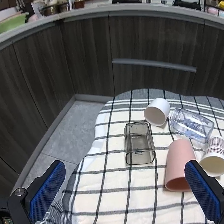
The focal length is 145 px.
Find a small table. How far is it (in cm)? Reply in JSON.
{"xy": [126, 208], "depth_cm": 26.2}
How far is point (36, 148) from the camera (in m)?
0.851
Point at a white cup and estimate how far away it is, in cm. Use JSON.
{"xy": [157, 111], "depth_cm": 39.5}
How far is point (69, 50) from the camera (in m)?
0.964
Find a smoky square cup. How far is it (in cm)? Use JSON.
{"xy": [138, 144], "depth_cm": 38.2}
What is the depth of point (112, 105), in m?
0.506
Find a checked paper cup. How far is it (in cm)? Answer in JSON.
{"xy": [215, 160], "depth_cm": 27.3}
